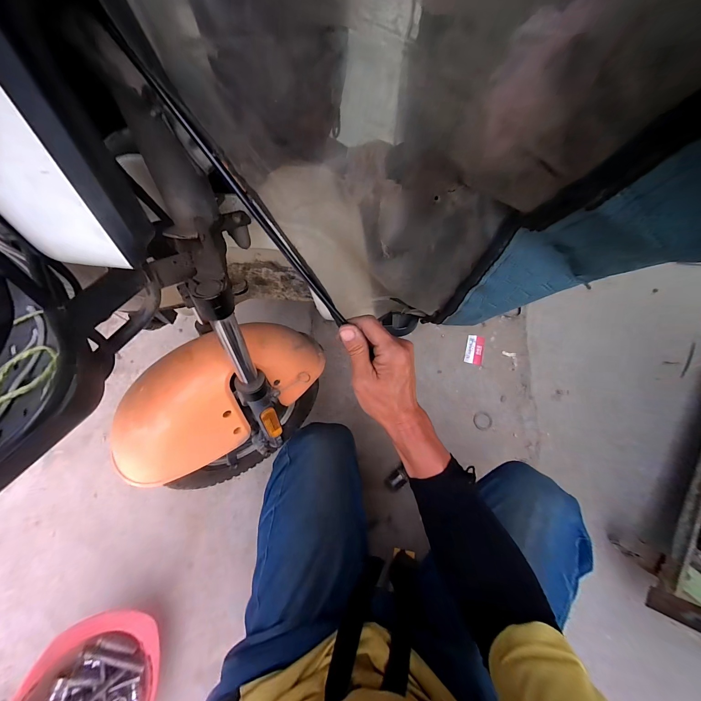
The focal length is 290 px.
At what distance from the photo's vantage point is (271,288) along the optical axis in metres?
0.626

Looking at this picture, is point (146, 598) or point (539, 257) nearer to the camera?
point (539, 257)

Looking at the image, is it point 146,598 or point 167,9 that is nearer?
point 167,9

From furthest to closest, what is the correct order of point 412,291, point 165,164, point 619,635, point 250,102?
1. point 619,635
2. point 412,291
3. point 165,164
4. point 250,102

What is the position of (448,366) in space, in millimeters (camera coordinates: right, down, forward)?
(290, 47, 873)

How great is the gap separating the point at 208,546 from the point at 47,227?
2.611 feet

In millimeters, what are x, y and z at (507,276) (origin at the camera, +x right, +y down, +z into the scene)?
(161, -76, 302)

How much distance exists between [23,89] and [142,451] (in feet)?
1.343

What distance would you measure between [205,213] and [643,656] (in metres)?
1.193

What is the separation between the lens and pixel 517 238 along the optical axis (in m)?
0.264

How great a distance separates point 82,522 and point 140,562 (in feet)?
0.594

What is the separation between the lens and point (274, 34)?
0.165 m

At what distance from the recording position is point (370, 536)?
2.427ft

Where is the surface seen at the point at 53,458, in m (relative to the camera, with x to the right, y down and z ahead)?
(-0.792, 0.289, 0.784)

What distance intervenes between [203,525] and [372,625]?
0.513 m

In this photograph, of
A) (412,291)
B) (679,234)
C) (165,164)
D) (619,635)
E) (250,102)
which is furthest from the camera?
(619,635)

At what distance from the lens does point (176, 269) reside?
30.7 centimetres

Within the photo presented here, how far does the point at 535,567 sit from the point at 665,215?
20.43 inches

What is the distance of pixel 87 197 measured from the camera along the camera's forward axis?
18.3 cm

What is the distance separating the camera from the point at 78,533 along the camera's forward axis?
733 mm

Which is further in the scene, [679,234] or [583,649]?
[583,649]

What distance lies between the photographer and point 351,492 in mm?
523

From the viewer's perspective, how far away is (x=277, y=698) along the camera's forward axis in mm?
377
